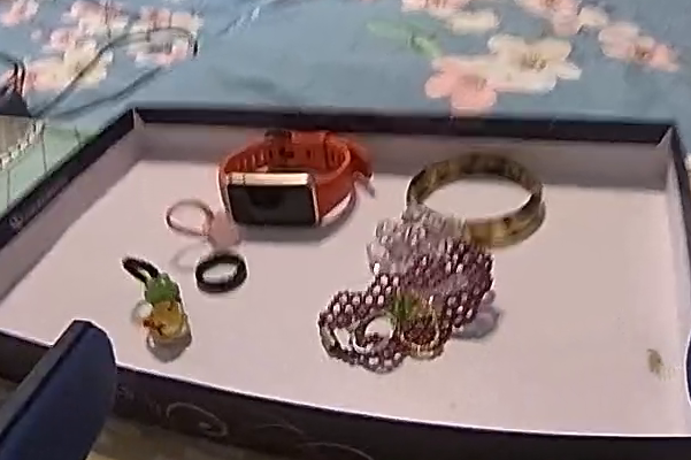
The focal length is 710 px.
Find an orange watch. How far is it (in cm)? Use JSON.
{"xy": [293, 198], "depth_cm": 31.6}
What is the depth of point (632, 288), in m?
0.264
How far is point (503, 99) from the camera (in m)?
0.565
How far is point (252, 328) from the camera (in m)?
0.265
